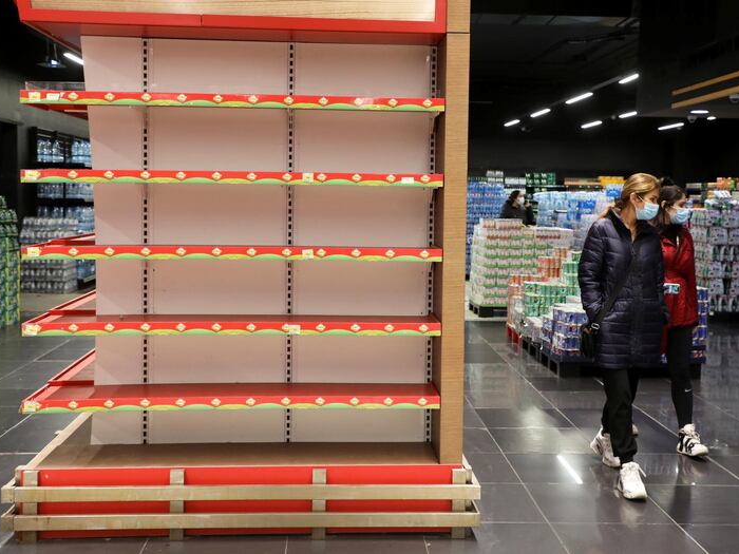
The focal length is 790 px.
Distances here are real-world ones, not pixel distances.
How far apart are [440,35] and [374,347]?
1.68 meters

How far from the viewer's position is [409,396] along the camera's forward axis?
400 centimetres

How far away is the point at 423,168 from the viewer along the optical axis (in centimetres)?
426

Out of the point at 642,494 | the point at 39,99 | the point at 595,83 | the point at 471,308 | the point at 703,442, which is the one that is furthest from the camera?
the point at 595,83

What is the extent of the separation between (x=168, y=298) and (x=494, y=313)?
8.48 meters

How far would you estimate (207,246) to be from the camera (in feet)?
12.9

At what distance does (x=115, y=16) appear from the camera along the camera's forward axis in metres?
3.71

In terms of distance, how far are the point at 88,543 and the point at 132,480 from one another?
363mm

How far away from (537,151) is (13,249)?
1895cm

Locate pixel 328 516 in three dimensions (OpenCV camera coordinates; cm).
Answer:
(-20, 118, 388)

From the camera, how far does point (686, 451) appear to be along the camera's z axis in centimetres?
540

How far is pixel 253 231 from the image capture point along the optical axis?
4.23m

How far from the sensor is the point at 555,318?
798cm

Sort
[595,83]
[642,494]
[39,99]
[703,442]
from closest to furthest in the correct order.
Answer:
[39,99]
[642,494]
[703,442]
[595,83]

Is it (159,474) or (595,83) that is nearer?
(159,474)

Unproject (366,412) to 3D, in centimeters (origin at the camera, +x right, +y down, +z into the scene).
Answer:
(-1, 75, 438)

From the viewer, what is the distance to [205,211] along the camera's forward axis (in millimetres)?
4200

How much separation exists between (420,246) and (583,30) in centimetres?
1406

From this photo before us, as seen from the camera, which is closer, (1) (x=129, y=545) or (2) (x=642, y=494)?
(1) (x=129, y=545)

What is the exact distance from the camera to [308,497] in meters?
3.88

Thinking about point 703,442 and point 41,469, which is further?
point 703,442

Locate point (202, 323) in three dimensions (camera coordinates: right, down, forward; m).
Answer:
(-0.82, 0.23, 3.85)

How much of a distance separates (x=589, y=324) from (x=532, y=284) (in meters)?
4.50
